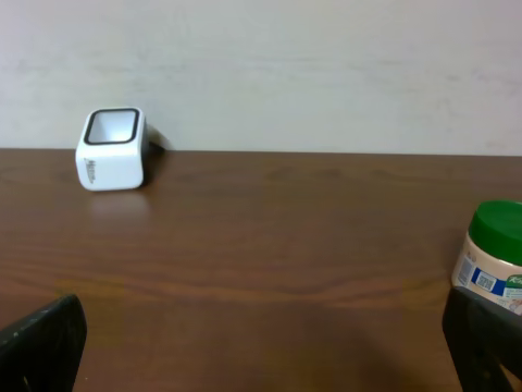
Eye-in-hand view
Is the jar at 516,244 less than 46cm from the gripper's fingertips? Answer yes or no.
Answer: Yes
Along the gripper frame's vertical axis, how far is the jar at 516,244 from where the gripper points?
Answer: 7.7cm down
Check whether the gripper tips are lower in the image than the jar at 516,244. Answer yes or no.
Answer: Yes
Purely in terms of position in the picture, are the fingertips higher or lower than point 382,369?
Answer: Higher
